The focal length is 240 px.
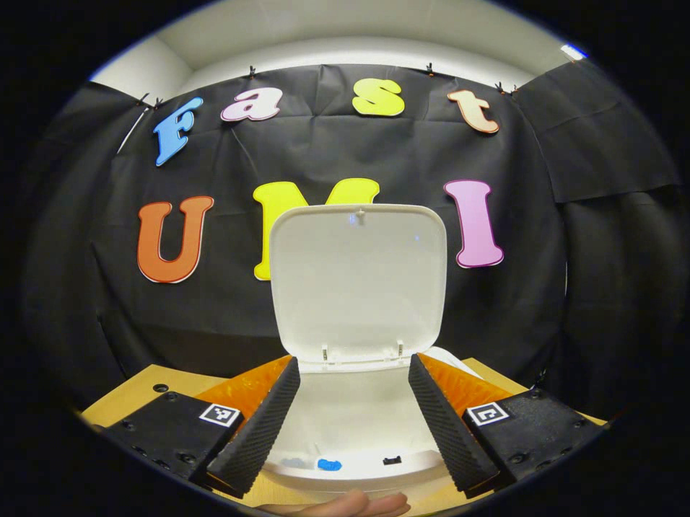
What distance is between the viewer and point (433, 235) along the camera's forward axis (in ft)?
0.733

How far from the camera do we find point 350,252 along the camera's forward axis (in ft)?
0.737

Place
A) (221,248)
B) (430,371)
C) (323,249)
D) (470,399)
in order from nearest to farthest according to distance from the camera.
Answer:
(470,399) → (430,371) → (323,249) → (221,248)

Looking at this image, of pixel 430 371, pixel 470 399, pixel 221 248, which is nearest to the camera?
pixel 470 399

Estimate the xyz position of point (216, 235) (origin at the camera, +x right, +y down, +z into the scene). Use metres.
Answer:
(-0.350, -0.072, 0.554)

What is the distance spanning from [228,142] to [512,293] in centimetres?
103.8

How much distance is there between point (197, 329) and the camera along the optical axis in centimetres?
50.8

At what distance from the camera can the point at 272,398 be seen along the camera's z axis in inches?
3.43

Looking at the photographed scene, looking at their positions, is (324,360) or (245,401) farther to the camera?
(324,360)

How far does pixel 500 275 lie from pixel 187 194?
97.9 cm

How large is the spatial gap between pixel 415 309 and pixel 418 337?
39mm

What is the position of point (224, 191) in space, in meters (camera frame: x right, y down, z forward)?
(-0.347, -0.218, 0.570)

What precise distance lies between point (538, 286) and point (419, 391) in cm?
69.2

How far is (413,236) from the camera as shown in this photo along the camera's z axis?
223 millimetres

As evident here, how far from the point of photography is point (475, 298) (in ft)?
1.955

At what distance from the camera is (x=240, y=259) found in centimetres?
55.9

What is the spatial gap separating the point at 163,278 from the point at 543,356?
1.282 m

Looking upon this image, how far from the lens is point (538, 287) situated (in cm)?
52.3

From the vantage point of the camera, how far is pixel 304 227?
0.722 ft

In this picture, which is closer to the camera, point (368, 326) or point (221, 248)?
point (368, 326)

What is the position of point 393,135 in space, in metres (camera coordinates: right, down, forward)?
(0.150, -0.456, 0.638)

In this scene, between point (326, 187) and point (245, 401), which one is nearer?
point (245, 401)

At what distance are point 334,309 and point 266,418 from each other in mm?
161
